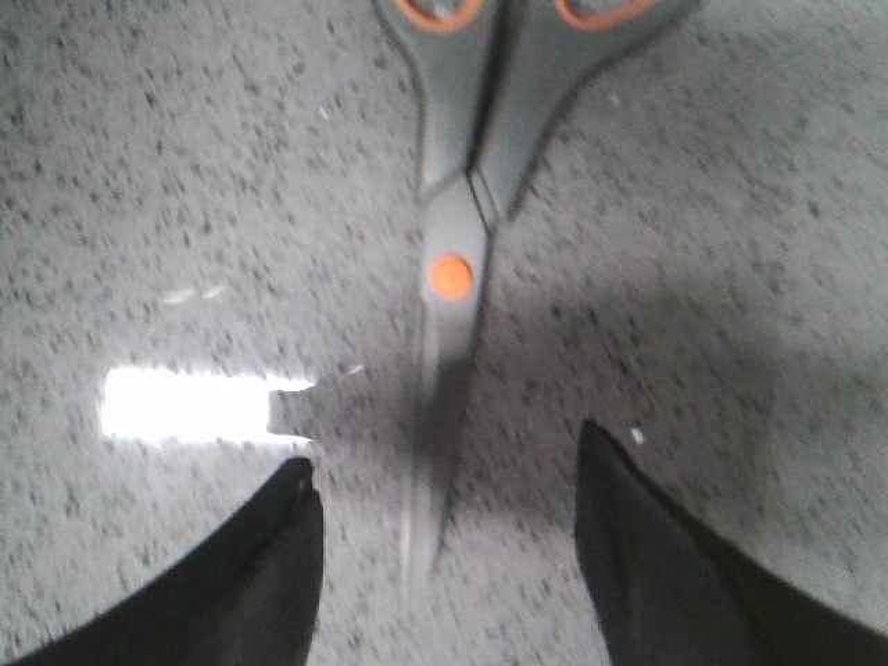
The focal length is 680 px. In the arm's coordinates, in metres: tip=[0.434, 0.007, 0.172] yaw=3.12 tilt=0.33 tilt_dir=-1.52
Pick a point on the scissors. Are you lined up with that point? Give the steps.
Scissors: at (497, 63)
Where the gripper would land: (460, 439)
Error right in the picture ≈ 0.010 m
Error up in the picture ≈ 0.090 m
Picture right, in the arm's axes = (cos(yaw), sin(yaw)) = (cos(3.12), sin(3.12)) = (-1.000, 0.022)
Picture up, in the arm's axes = (-sin(yaw), cos(yaw)) = (-0.022, -1.000)
Move = error right × picture right + error up × picture up = 0.010 × (-1.000, 0.022) + 0.090 × (-0.022, -1.000) = (-0.012, -0.090) m
Goal = tip + move = (0.434, 0.007) + (-0.012, -0.090) = (0.422, -0.083) m
Length of the move = √((-0.012)² + (-0.090)²) = 0.091 m
Lined up (within 0.02 m)? 0.091 ≥ 0.02, so no
